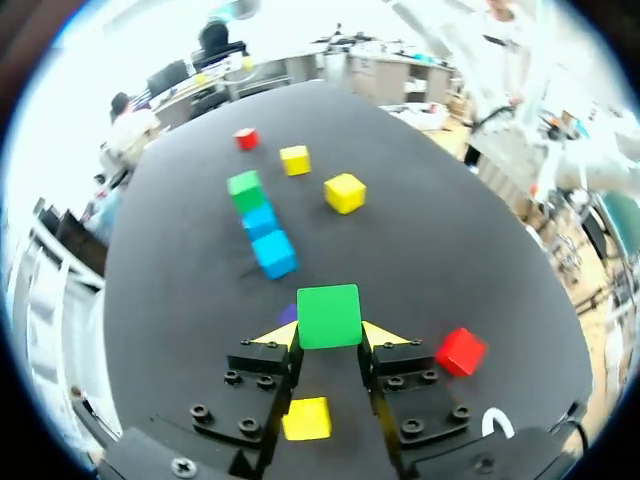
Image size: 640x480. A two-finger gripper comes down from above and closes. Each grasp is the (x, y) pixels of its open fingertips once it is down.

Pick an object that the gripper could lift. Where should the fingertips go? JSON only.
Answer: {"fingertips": [[423, 346], [480, 358]]}

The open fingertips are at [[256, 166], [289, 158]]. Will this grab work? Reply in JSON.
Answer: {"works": false, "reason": "finger_hits_object"}

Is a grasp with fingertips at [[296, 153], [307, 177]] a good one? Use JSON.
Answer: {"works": true}

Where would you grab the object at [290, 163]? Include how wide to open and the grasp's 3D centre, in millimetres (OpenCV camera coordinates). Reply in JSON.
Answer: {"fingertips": [[278, 170], [314, 161]], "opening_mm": 54, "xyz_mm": [-49, -116, 291]}

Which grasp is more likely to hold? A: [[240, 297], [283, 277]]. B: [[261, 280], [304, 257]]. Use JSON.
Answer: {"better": "B", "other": "finger_hits_object"}

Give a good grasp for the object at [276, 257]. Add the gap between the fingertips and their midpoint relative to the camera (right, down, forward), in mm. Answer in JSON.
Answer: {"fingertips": [[255, 271], [301, 248]], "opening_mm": 54, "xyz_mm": [-52, 15, 209]}

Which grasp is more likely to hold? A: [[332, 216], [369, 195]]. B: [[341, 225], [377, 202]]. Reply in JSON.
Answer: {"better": "A", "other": "slips"}

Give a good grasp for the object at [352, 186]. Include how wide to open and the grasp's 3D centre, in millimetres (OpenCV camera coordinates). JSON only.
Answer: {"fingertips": [[320, 213], [366, 186]], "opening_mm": 73, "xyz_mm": [18, -55, 250]}

